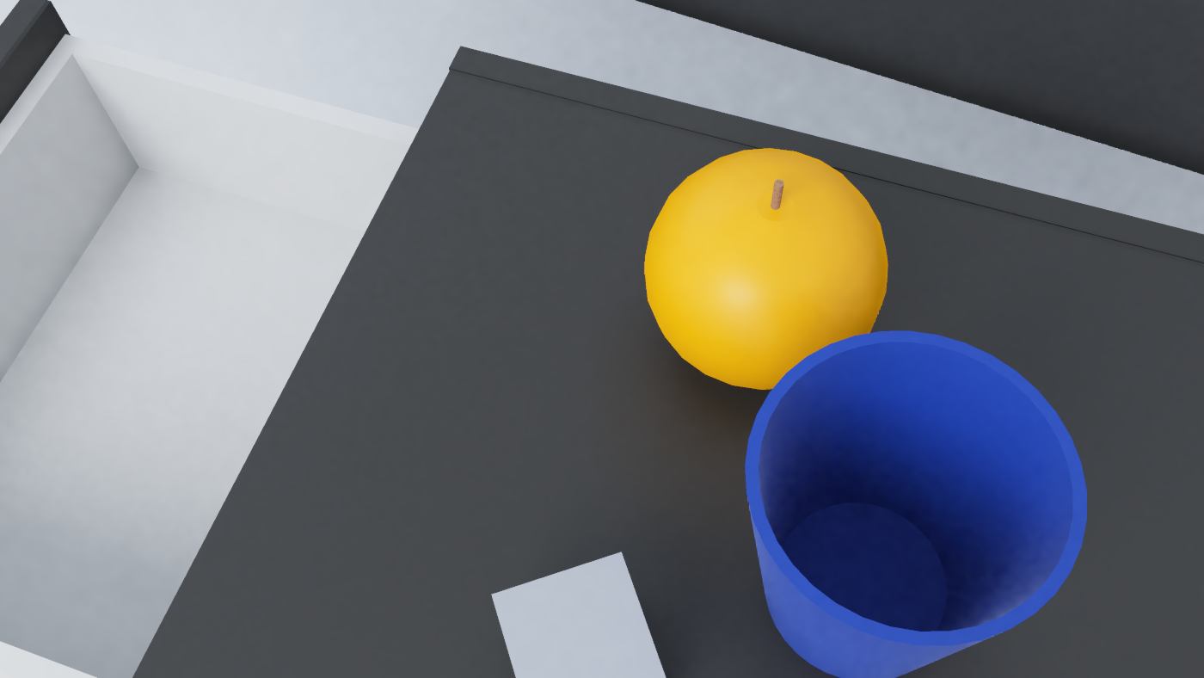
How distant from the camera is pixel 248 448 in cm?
48.0

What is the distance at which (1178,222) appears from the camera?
2.588ft

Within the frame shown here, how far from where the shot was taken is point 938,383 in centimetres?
29.8

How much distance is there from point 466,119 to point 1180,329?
24.0 cm

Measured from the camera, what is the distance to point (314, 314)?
0.51 m

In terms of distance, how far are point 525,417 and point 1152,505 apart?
182 millimetres

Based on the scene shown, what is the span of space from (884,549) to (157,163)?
36.1 cm

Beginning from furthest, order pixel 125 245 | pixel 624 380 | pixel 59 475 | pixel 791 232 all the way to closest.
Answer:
pixel 125 245 → pixel 59 475 → pixel 624 380 → pixel 791 232

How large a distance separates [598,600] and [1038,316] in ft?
0.56

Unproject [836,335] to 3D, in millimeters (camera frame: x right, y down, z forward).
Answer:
(63, -1, 331)

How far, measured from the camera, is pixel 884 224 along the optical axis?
0.40 m

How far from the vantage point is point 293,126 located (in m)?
0.47

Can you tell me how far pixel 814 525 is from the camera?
0.35 m

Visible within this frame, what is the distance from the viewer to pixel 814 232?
12.76 inches

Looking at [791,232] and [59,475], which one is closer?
[791,232]

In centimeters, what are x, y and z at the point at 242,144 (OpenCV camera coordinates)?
(-14.5, -7.9, 49.8)

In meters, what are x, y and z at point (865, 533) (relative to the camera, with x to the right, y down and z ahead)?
(0.074, 0.054, 0.345)

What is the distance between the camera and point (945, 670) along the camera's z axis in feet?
1.08

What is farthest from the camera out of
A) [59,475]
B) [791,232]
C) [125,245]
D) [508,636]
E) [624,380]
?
[125,245]

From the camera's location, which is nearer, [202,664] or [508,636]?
[508,636]

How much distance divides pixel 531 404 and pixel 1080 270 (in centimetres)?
17.7
